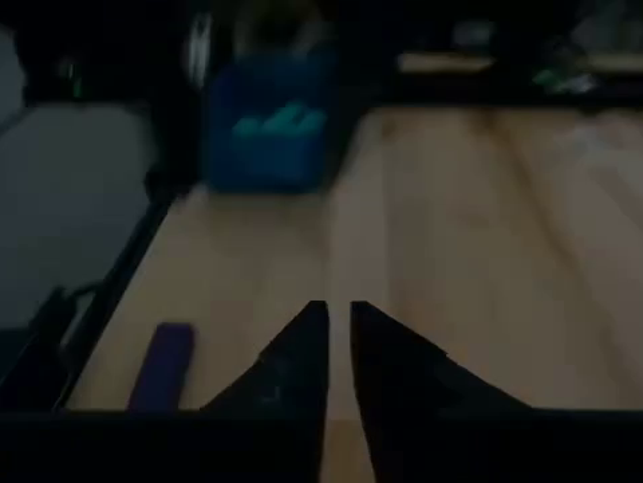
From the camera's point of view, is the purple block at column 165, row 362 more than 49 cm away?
no
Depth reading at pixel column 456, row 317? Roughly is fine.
about 30 cm
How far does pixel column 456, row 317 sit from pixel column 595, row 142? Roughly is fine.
about 31 cm
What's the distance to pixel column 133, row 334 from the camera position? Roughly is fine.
about 29 cm
